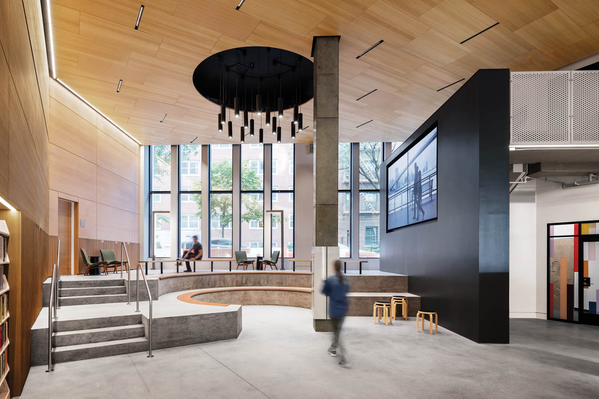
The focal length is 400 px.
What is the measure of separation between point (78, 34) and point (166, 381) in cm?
606

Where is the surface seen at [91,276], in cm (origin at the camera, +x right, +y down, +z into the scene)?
(-513, 188, 1009)

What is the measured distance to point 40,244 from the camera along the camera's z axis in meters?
6.58

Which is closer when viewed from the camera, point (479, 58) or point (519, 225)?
point (479, 58)

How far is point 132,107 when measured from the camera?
1094cm

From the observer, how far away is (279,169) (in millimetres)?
16589

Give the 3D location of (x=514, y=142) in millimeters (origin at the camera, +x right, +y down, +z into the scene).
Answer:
(3584, -944, 6535)

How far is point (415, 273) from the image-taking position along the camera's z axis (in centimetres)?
938

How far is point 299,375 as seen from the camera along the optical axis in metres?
4.75

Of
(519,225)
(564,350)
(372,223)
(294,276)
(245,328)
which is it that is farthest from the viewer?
(372,223)

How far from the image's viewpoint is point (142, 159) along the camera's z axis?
1547cm

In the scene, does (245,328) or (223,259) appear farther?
(223,259)

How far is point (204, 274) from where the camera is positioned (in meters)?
11.8

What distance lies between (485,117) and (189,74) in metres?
6.06

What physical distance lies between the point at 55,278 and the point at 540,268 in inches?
390

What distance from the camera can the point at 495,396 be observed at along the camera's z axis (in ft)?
13.3

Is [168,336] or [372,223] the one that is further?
[372,223]

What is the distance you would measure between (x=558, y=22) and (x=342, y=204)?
35.6 feet

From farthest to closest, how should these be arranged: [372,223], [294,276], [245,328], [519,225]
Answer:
1. [372,223]
2. [294,276]
3. [519,225]
4. [245,328]

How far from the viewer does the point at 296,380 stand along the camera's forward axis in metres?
4.56

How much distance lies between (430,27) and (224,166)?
37.7 ft

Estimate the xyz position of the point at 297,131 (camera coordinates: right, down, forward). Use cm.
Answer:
(-8, -221, 1293)

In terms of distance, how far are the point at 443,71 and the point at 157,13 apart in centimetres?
562
